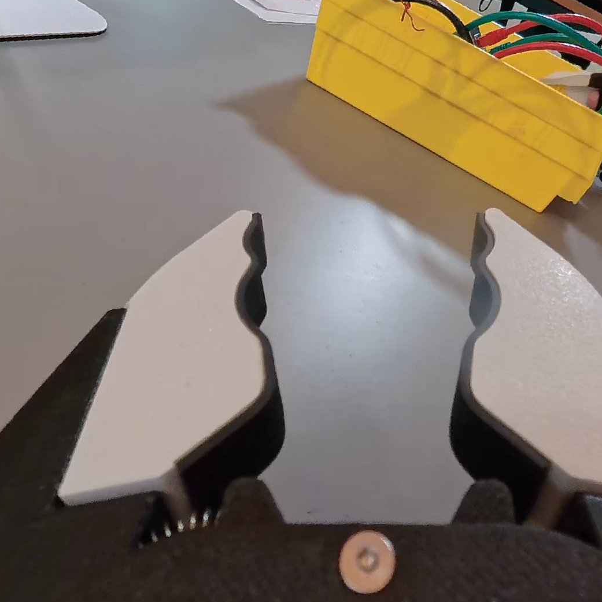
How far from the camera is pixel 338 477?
184 millimetres

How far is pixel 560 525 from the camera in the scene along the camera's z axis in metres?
0.063

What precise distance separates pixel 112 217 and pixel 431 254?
0.190 meters

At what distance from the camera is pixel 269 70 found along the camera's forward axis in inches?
16.93

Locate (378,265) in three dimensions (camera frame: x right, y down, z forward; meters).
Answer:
(0.049, -0.024, 0.278)

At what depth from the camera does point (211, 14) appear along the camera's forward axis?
1.584 feet

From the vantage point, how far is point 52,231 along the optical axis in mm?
226

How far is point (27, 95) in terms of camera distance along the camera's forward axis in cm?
29.0

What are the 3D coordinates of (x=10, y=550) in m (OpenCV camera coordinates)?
(-0.033, 0.028, 0.065)

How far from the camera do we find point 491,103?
0.352 meters

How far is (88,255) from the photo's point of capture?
22.3cm

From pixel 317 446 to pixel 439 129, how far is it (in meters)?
0.316

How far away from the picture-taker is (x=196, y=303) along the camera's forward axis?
96mm

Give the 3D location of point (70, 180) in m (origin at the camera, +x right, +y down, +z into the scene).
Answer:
(-0.113, -0.064, 0.252)
